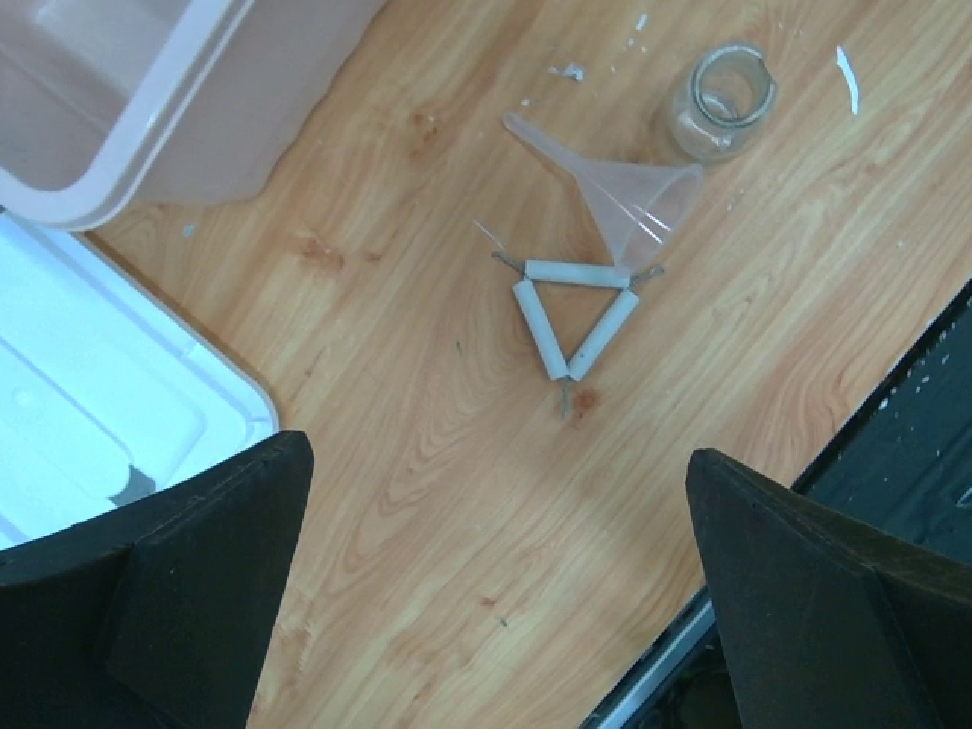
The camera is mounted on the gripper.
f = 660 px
Question: If you pull the funnel toward the centre of the photo, on which side of it are you, right or left?
Answer: left

Question: If the funnel were dragged vertically to the bottom of the photo, would the bottom-left quarter contain it?
Answer: no

